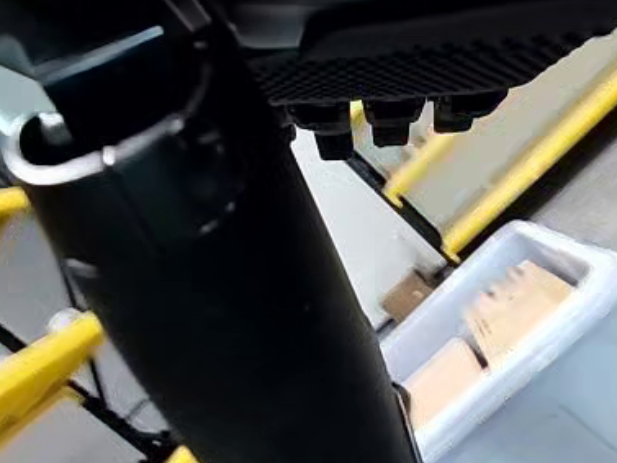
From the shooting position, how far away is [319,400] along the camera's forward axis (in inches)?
2.51

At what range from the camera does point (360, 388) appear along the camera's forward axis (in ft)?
0.221

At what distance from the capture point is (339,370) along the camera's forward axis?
0.212 feet

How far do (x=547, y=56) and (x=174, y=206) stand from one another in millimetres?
51

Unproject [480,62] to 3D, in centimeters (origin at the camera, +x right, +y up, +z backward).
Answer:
(2.2, 2.2, -6.5)

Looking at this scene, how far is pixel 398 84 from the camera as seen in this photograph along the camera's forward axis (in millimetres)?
71

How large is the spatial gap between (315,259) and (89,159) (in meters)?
0.026

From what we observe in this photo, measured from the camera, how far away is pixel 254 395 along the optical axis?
6.0 cm

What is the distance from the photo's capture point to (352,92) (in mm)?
73

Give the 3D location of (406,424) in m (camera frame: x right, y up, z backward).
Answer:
(0.016, -0.032, -0.079)

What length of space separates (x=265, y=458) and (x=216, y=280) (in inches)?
1.11

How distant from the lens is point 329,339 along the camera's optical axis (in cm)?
6.3

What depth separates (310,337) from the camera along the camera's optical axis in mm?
61

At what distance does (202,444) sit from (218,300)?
24mm

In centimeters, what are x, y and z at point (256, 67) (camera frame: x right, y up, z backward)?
(-0.6, 2.0, -6.4)

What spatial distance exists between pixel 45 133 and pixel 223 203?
0.019 m

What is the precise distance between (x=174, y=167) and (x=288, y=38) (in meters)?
0.019

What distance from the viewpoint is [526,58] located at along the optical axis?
64 mm
